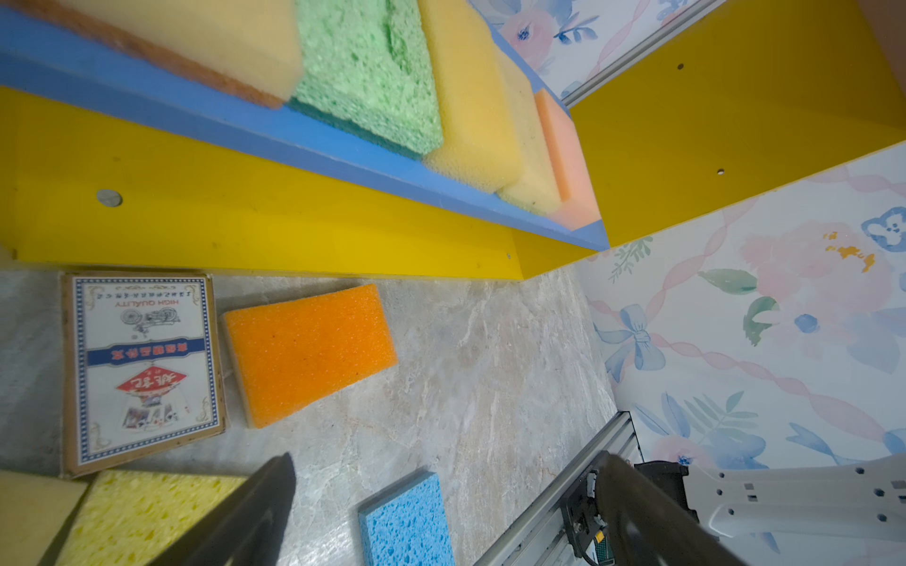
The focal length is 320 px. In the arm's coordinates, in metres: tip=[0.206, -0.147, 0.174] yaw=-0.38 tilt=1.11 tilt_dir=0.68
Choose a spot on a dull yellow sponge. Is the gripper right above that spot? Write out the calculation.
Dull yellow sponge: at (533, 193)
Spot straight below the gripper: (265, 462)
Error right in the image: about 0.096 m
Error up in the image: about 0.160 m
Image right, in the arm's axes = (cos(yaw), sin(yaw)) = (cos(-0.38), sin(-0.38)) = (0.929, -0.371)
Image up, in the arm's axes = (-sin(yaw), cos(yaw)) = (0.371, 0.929)
Move = error right * image right + error up * image up = 0.096 * (0.929, -0.371) + 0.160 * (0.371, 0.929) = (0.149, 0.113) m
New position = tip + move = (0.206, -0.147) + (0.149, 0.113) = (0.355, -0.034) m
Distance to move = sqrt(0.149^2 + 0.113^2) = 0.187 m
Lined up (within 0.02 m)? 0.187 >= 0.02, so no
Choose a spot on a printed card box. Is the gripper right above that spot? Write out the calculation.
Printed card box: at (143, 386)
Spot straight below the gripper: (265, 462)
Error right in the image: about -0.066 m
Error up in the image: about 0.034 m
Image right, in the arm's axes = (cos(yaw), sin(yaw)) = (cos(-0.38), sin(-0.38)) = (0.929, -0.371)
Image up, in the arm's axes = (-sin(yaw), cos(yaw)) = (0.371, 0.929)
Move = error right * image right + error up * image up = -0.066 * (0.929, -0.371) + 0.034 * (0.371, 0.929) = (-0.049, 0.056) m
New position = tip + move = (0.206, -0.147) + (-0.049, 0.056) = (0.157, -0.091) m
Distance to move = sqrt((-0.049)^2 + 0.056^2) = 0.074 m
Lined up (within 0.02 m)? 0.074 >= 0.02, so no
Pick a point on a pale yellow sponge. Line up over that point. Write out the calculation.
Pale yellow sponge: at (479, 154)
Spot straight below the gripper: (265, 462)
Error right in the image: about 0.028 m
Error up in the image: about 0.140 m
Image right, in the arm's axes = (cos(yaw), sin(yaw)) = (cos(-0.38), sin(-0.38)) = (0.929, -0.371)
Image up, in the arm's axes = (-sin(yaw), cos(yaw)) = (0.371, 0.929)
Move = error right * image right + error up * image up = 0.028 * (0.929, -0.371) + 0.140 * (0.371, 0.929) = (0.078, 0.120) m
New position = tip + move = (0.206, -0.147) + (0.078, 0.120) = (0.284, -0.027) m
Distance to move = sqrt(0.078^2 + 0.120^2) = 0.143 m
Lined up before moving (within 0.02 m)? 0.143 >= 0.02, so no
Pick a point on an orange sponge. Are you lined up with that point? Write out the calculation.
Orange sponge: at (306, 346)
Spot straight below the gripper: (265, 462)
Error right in the image: about 0.012 m
Error up in the image: about 0.069 m
Image right, in the arm's axes = (cos(yaw), sin(yaw)) = (cos(-0.38), sin(-0.38)) = (0.929, -0.371)
Image up, in the arm's axes = (-sin(yaw), cos(yaw)) = (0.371, 0.929)
Move = error right * image right + error up * image up = 0.012 * (0.929, -0.371) + 0.069 * (0.371, 0.929) = (0.037, 0.060) m
New position = tip + move = (0.206, -0.147) + (0.037, 0.060) = (0.243, -0.087) m
Distance to move = sqrt(0.037^2 + 0.060^2) = 0.070 m
Lined up (within 0.02 m)? 0.070 >= 0.02, so no
